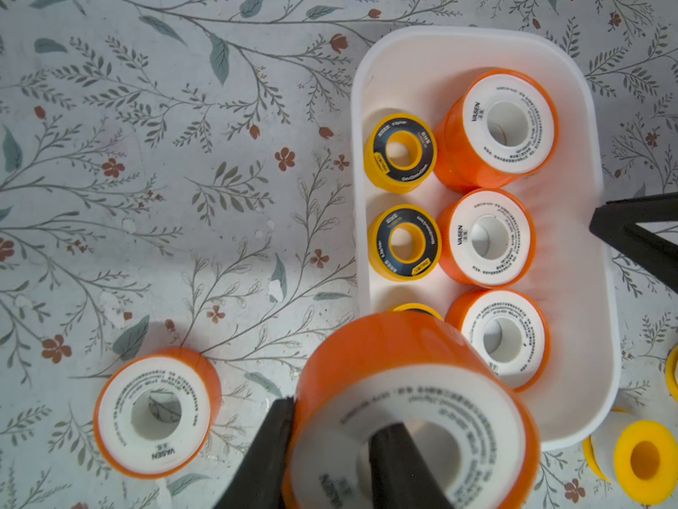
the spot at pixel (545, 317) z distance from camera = 21.5 cm
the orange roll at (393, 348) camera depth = 7.2 cm
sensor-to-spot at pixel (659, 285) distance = 25.1 cm
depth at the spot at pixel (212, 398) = 19.2 cm
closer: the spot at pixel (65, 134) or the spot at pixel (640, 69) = the spot at pixel (65, 134)
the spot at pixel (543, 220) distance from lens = 21.8 cm
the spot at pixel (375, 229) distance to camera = 21.2 cm
